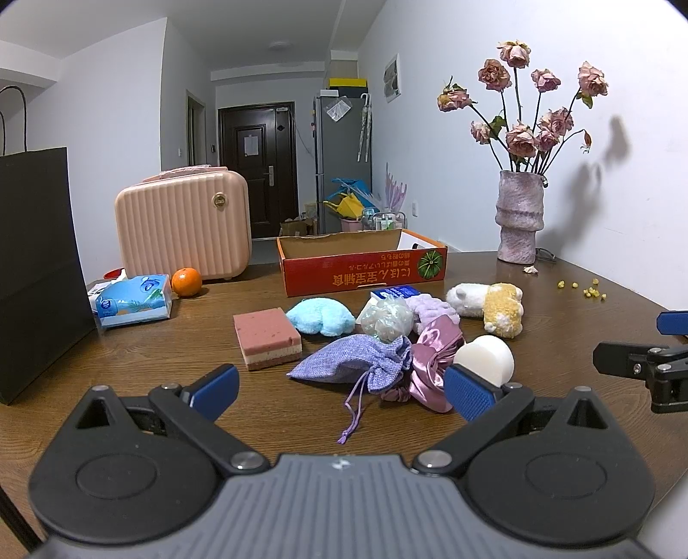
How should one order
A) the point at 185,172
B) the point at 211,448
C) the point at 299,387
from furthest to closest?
the point at 185,172
the point at 299,387
the point at 211,448

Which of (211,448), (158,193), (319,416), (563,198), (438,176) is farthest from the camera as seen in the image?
(438,176)

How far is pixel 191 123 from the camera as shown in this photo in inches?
129.57

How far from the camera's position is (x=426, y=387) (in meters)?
0.28

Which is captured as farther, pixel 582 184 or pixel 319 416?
pixel 582 184

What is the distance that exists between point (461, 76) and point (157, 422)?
1677 millimetres

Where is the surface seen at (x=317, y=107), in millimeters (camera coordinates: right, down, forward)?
(-246, -1795, 2850)

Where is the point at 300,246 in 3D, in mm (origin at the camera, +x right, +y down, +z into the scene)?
(-102, -101, 781)

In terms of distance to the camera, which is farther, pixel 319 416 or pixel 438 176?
pixel 438 176

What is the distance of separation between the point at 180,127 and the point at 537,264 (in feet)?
11.19

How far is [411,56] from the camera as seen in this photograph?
1.72 metres

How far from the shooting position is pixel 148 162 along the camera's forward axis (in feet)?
7.64

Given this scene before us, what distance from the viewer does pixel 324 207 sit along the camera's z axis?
10.462 feet

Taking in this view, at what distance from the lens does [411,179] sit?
6.864 ft

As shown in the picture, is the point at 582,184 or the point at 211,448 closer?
the point at 211,448

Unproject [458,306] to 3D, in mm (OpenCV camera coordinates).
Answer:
(177, 29, 469)

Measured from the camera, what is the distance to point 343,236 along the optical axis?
0.80 m

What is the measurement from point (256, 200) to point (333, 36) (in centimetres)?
270.8

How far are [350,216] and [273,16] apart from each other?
2308mm

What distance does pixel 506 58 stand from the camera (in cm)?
51.0

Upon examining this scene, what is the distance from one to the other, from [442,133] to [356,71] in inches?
98.49

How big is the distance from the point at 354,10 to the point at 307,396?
3.25m

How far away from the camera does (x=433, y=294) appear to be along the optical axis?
22.92 inches
